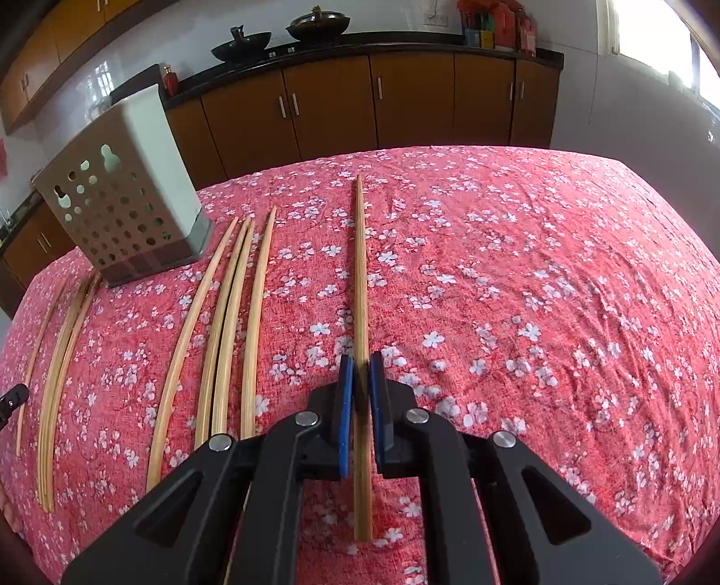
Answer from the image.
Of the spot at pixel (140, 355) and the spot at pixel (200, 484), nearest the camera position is the spot at pixel (200, 484).
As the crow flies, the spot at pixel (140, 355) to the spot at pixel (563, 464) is 25 cm.
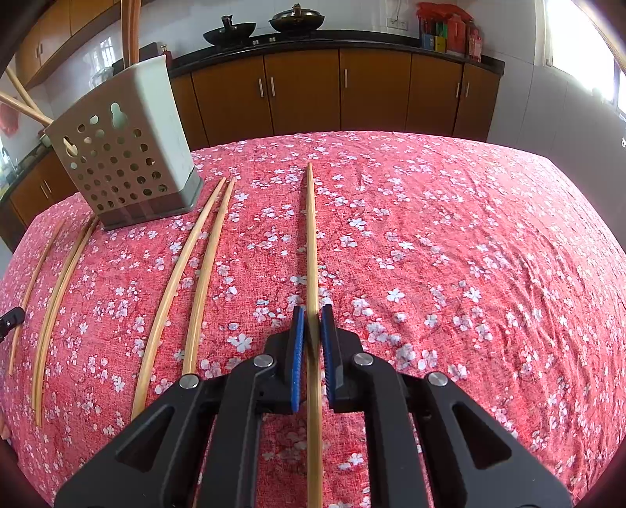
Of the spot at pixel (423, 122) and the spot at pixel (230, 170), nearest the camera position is the spot at pixel (230, 170).
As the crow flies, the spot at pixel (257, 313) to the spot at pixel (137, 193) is 16 cm.
